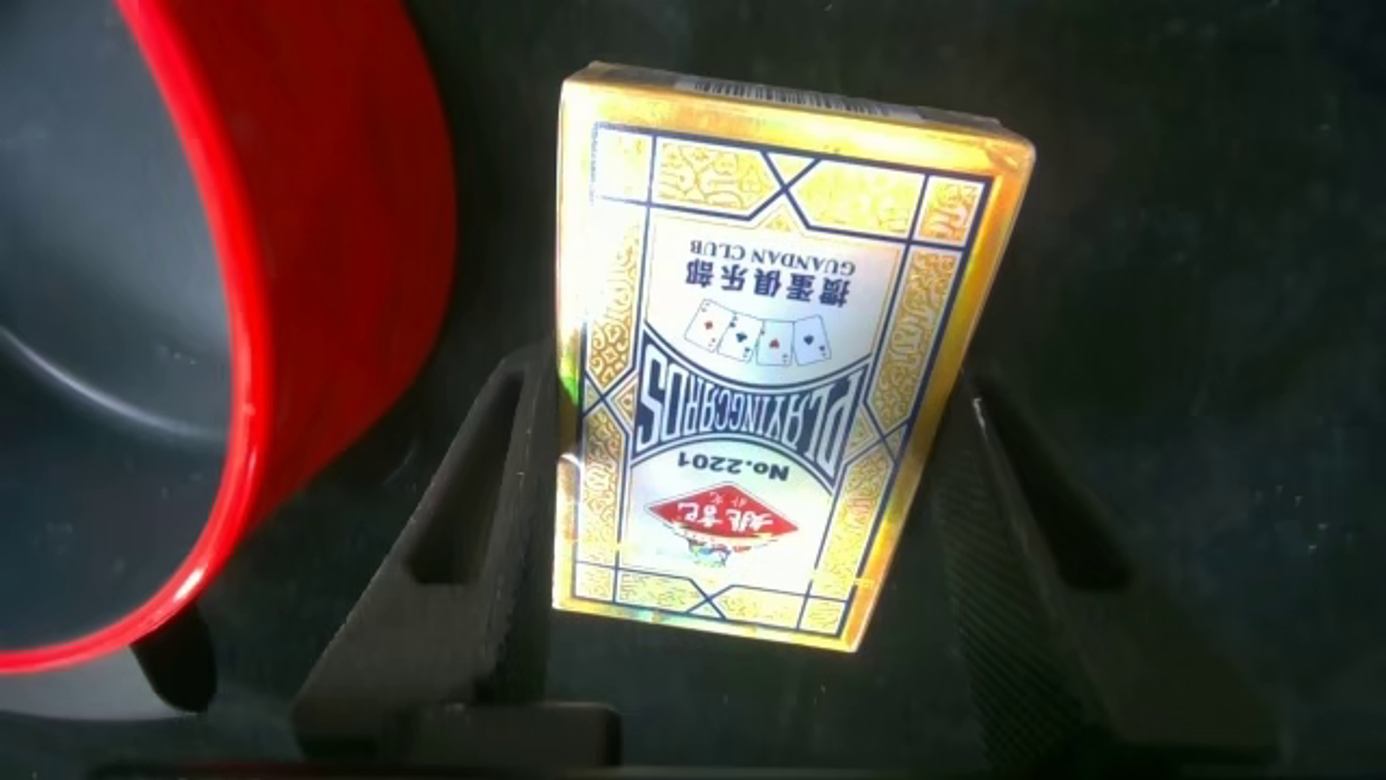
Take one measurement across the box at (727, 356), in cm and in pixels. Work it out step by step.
Real size ≈ 6.4 cm
Endpoints: (558, 332), (950, 389)
Size in the image = sqrt((950 - 558)^2 + (389 - 332)^2) = 396 px
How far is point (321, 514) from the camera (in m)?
0.170
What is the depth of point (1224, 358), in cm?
12.6
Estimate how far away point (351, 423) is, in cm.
11.6
